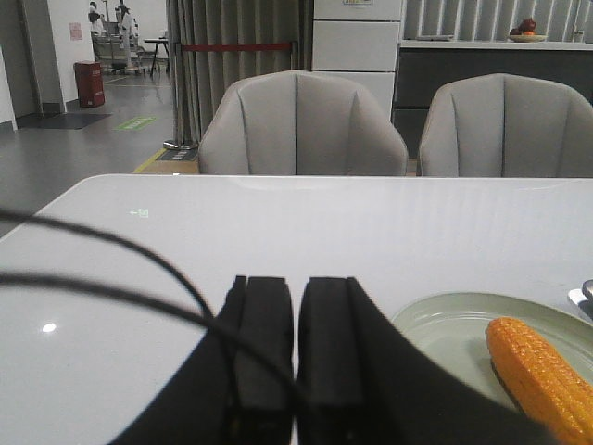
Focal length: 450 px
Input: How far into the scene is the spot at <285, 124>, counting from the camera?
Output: 114.7 cm.
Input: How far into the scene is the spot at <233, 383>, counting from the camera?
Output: 7.6 cm.
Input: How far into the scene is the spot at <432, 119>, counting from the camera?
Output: 112.2 cm.
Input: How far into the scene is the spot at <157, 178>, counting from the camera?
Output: 86.3 cm.
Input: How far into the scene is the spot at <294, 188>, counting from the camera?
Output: 82.0 cm.
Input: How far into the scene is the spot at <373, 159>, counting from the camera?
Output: 108.6 cm.
